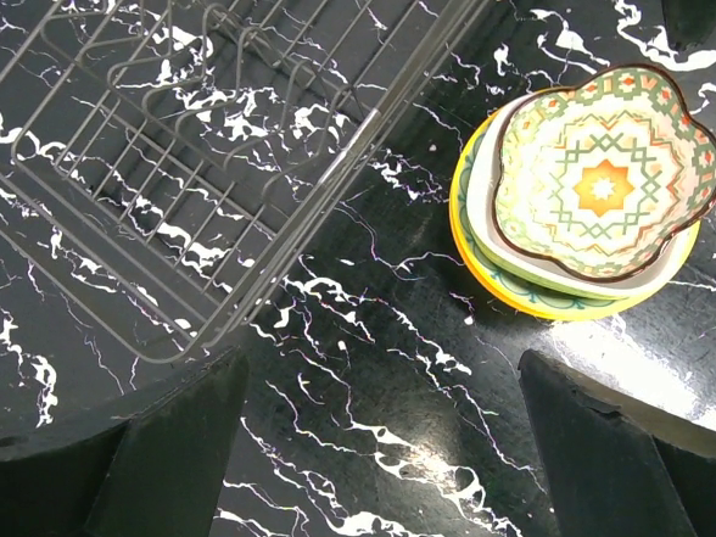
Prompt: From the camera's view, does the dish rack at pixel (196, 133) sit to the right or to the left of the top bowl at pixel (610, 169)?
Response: left

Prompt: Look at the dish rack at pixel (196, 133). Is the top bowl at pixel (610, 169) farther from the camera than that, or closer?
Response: closer

